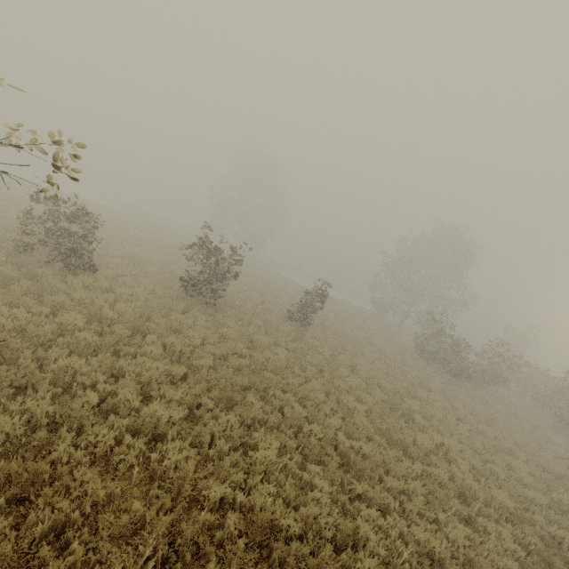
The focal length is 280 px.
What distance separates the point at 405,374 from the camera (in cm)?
1620

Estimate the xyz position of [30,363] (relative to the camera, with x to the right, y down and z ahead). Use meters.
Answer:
(-5.36, 1.66, 6.00)

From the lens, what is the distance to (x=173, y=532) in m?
4.05

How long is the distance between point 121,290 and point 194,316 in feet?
10.1

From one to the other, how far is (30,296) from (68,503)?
7.13 meters

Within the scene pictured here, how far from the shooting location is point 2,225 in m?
13.2

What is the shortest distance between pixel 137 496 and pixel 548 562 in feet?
29.8

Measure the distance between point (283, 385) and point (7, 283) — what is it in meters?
9.53

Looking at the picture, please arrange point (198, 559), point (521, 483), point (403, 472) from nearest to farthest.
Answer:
point (198, 559), point (403, 472), point (521, 483)

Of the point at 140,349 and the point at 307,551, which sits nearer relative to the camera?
the point at 307,551

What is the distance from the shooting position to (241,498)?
5113mm

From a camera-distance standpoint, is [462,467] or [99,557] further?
[462,467]

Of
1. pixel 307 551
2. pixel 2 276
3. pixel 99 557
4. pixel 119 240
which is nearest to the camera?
pixel 99 557

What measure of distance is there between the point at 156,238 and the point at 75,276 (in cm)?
1732

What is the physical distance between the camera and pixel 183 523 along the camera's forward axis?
400cm

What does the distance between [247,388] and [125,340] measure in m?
3.90

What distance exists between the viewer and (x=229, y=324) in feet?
44.0

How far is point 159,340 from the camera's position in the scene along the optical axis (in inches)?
349

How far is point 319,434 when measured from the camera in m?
7.58

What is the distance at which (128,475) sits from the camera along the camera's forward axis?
4898 mm

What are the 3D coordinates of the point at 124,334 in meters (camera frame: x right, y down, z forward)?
(-5.00, 1.57, 8.91)

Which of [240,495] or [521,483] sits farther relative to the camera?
[521,483]

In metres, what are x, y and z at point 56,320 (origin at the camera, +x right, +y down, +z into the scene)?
(-6.15, 0.97, 7.68)
